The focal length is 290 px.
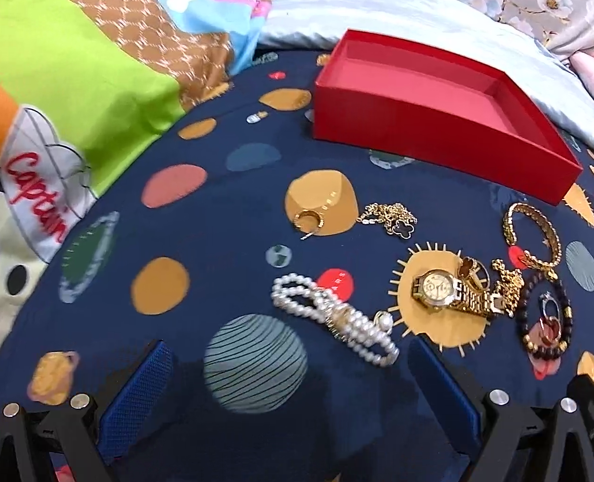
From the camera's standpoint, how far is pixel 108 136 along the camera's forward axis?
19.4 centimetres

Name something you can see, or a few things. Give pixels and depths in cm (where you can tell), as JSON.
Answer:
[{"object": "gold watch", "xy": [447, 291], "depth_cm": 13.5}, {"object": "white pearl bracelet", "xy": [334, 317]}, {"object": "gold hoop", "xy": [311, 223]}, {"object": "dark bead bracelet", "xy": [545, 319]}, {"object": "gold chain bracelet", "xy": [531, 240]}, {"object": "gold necklace", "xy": [390, 221]}]

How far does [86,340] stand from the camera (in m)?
0.12

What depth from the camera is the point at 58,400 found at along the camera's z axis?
9.9 centimetres

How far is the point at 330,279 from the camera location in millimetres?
150

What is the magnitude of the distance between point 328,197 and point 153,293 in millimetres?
119

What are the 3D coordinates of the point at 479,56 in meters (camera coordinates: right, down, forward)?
(0.329, -0.334, 0.361)

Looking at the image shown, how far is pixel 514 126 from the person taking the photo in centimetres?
26.3

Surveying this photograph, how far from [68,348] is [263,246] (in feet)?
0.43

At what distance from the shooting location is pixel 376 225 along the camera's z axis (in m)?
0.17

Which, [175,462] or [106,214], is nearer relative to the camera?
[175,462]

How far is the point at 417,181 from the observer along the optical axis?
19.1cm

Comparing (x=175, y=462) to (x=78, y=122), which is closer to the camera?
(x=175, y=462)

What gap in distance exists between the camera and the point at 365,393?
11.5cm

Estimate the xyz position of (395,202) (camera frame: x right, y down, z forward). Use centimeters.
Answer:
(6.5, -2.5, 18.2)

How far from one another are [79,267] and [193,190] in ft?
0.31

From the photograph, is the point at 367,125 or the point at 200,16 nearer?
the point at 367,125

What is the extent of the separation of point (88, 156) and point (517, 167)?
0.34 meters
